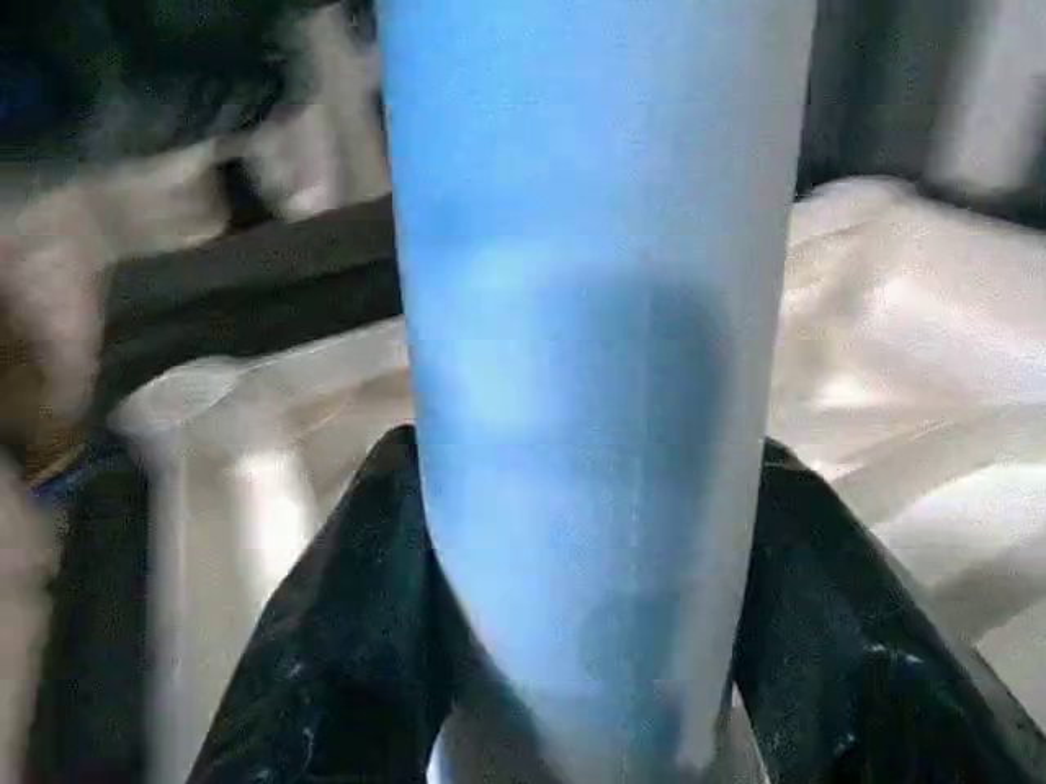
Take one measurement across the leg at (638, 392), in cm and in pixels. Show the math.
Actual size ≈ 3.9 cm
Opposite edges: (412, 392), (767, 392)
Apparent size = 767 - 412 = 355 px
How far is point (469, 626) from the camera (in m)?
0.077
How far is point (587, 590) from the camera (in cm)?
7.1
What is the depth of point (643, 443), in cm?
6.5
